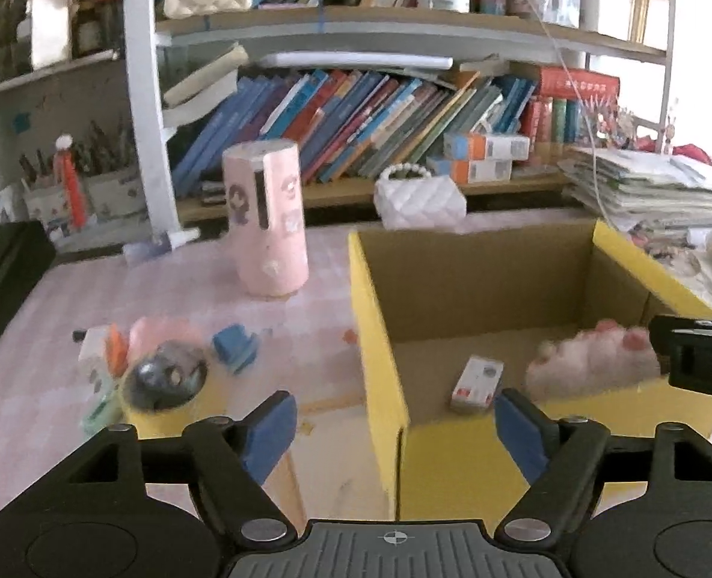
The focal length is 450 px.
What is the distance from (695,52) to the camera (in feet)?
3.12

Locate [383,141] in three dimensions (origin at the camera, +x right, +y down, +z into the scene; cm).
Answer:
(4.5, -25.3, 74.2)

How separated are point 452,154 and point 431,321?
41.2 centimetres

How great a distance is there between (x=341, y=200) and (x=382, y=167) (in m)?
0.11

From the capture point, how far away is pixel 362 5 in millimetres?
615

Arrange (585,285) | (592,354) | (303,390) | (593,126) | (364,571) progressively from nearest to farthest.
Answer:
1. (364,571)
2. (592,354)
3. (303,390)
4. (585,285)
5. (593,126)

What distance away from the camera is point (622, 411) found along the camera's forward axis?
203mm

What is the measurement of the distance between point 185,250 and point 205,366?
33.6 cm

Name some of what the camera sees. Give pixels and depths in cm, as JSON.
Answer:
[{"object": "small carton", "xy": [477, 384], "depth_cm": 34.9}, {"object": "cardboard box", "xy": [378, 333], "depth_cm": 25.4}]

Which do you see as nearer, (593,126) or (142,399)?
(142,399)

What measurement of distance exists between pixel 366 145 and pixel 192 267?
35.5 cm

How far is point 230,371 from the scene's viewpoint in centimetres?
40.0

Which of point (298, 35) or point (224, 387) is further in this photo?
point (298, 35)

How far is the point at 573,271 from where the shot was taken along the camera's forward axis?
409mm

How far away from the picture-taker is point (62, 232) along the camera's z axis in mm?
675

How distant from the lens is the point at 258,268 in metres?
0.49

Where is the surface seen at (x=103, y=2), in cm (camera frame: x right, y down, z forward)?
(-42.8, -46.4, 54.1)

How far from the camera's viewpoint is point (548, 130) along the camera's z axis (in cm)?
79.0
